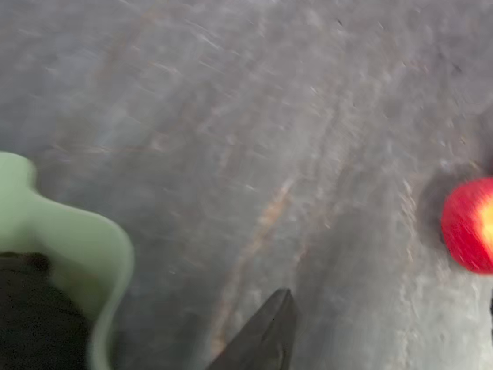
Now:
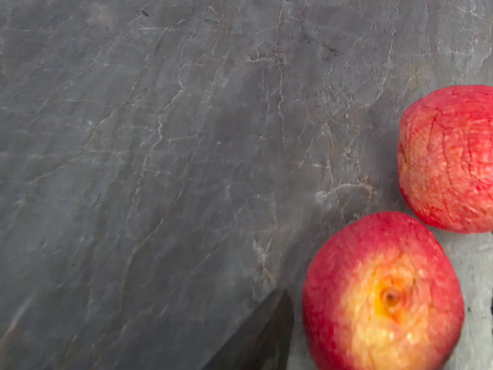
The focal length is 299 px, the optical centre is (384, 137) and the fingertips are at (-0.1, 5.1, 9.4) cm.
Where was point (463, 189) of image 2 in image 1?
out of view
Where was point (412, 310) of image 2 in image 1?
out of view
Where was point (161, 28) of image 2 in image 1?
[350, 34]
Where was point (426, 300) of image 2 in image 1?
out of view
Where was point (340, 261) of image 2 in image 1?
[475, 193]
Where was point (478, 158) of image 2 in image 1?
out of view
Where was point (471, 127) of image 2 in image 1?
out of view
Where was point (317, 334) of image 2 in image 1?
[460, 225]
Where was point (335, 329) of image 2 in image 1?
[474, 223]
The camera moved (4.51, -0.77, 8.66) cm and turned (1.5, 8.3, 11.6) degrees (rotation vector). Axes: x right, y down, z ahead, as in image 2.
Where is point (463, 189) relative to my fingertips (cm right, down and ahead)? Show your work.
Match in image 1: out of view, so can't triangulate
Estimated depth ≈ 9.6 cm
Right of the camera = (x - centre x) · depth / focal length = (463 - 384) · 9.6 / 299 = 2.5 cm
Down from the camera = (y - centre y) · depth / focal length = (189 - 137) · 9.6 / 299 = 1.7 cm
From the fingertips = (right, down, depth) - fingertips = (2.5, 1.7, 9.6) - (-0.1, 5.1, 9.4) = (2.6, -3.4, 0.2) cm
Between the fingers? no
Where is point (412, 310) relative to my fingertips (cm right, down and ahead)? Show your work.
Match in image 1: out of view, so can't triangulate
Estimated depth ≈ 8.0 cm
Right of the camera ≈ 0.7 cm
Down from the camera ≈ 4.3 cm
From the fingertips = (right, down, depth) - fingertips = (0.7, 4.3, 8.0) - (-0.1, 5.1, 9.4) = (0.8, -0.8, -1.4) cm
Between the fingers? maybe
